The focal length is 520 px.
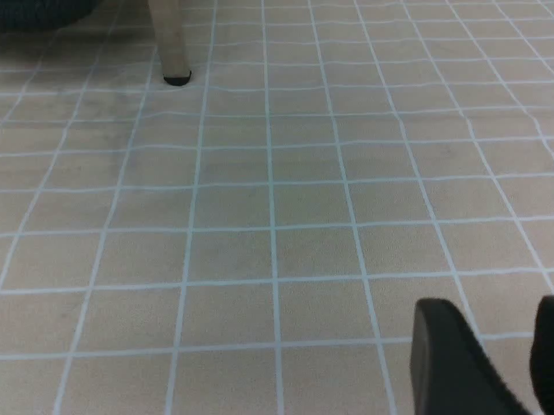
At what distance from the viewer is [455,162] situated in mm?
353

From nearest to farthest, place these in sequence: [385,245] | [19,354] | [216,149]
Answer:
[19,354], [385,245], [216,149]

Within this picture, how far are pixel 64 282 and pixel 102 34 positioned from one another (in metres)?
0.30

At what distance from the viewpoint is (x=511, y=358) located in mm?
245

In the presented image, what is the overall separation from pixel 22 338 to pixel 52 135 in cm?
17.0

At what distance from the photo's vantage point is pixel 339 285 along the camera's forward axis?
0.907 ft

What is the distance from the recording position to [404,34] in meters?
0.49

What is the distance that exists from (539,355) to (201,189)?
244mm

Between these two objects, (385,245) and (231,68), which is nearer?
(385,245)

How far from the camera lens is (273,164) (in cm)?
35.1

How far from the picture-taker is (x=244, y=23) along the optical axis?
513 mm

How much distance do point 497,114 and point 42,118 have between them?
0.34 metres

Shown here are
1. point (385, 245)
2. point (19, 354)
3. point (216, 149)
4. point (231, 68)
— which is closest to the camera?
point (19, 354)

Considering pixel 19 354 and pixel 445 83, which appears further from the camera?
pixel 445 83

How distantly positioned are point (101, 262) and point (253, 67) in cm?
23.3

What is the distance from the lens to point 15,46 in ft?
1.57

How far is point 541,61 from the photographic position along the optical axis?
0.46m

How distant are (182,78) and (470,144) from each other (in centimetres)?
22.6

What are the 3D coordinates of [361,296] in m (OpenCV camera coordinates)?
(0.044, 0.046, 0.272)

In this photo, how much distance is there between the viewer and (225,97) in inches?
16.20

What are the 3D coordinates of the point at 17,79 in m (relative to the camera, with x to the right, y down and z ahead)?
(-0.214, -0.106, 0.432)

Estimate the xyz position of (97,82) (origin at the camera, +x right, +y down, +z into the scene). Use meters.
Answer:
(-0.146, -0.103, 0.429)

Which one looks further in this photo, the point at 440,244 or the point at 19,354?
the point at 440,244
